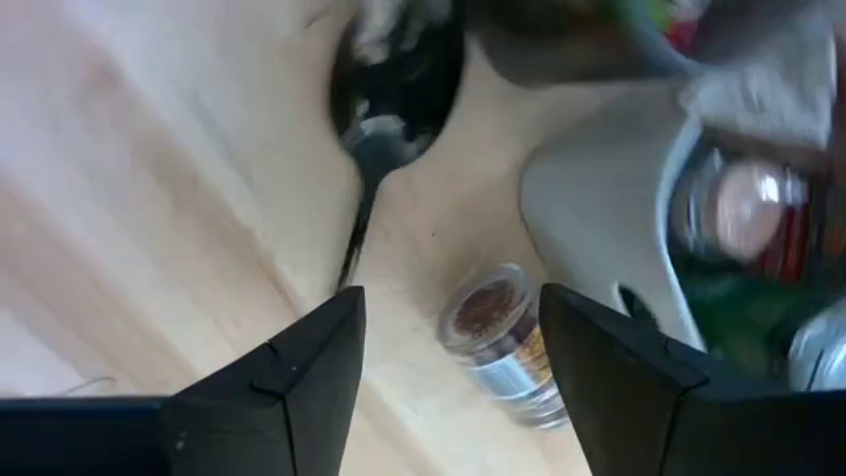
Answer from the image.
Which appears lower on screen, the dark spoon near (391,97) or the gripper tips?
the gripper tips
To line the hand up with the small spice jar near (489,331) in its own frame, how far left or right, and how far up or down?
right: 1 cm, down: 3 cm
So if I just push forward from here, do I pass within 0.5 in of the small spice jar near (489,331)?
nope
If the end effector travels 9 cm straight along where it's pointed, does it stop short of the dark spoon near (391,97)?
nope
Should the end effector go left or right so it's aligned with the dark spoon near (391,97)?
left
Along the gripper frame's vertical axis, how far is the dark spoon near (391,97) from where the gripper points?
up: 5 cm
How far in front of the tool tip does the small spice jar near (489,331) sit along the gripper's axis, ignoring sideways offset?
approx. 3 cm
